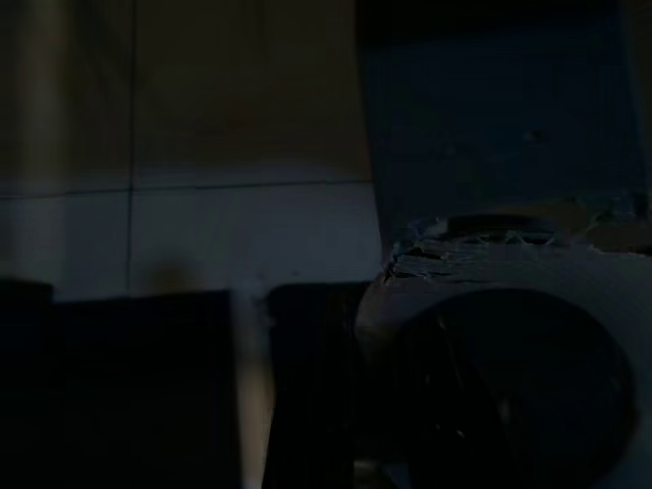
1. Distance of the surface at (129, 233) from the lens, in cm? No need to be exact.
63
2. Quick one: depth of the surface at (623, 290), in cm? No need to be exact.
8
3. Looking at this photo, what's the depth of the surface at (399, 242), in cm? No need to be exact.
8
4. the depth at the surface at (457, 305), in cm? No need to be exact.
9
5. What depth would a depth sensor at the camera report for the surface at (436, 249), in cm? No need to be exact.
8
